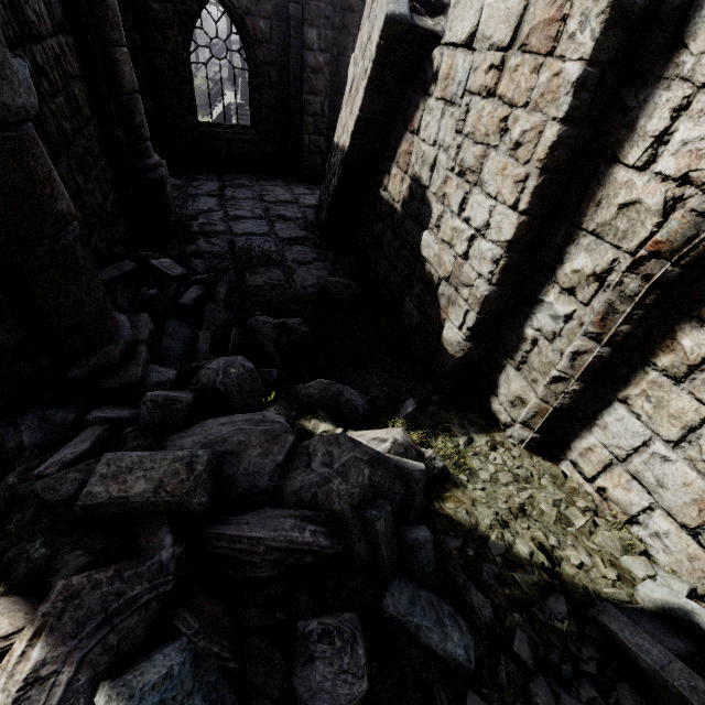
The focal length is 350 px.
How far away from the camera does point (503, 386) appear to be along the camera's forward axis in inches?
150

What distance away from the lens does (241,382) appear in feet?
10.3

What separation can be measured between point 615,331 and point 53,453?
13.6 ft

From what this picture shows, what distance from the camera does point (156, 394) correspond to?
2615 millimetres

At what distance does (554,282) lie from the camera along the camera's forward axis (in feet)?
10.1

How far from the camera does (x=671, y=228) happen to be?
87.0 inches

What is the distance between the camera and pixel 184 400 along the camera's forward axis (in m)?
2.64

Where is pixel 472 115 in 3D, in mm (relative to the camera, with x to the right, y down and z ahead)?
(1114, -2212, 3285)

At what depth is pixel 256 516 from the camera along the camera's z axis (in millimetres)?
2076

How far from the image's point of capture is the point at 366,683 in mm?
1522

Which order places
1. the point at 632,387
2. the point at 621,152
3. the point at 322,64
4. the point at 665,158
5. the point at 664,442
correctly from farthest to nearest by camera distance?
the point at 322,64
the point at 632,387
the point at 664,442
the point at 621,152
the point at 665,158

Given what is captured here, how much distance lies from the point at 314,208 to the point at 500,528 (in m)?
8.77

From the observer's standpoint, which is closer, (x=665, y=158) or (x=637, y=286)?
(x=665, y=158)

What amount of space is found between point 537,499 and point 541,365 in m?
1.22

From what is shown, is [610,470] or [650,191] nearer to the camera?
[650,191]

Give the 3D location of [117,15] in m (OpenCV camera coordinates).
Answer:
(-3.60, -5.15, 5.39)

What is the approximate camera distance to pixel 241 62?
2153 centimetres

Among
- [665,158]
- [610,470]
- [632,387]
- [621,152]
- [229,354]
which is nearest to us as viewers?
[665,158]

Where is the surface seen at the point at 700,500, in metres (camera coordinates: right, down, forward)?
(2.45, 1.04, 2.48)

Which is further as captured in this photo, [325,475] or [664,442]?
[664,442]

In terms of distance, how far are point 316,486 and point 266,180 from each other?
35.4 feet

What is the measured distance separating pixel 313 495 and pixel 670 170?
3.03 m

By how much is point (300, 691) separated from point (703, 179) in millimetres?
3438
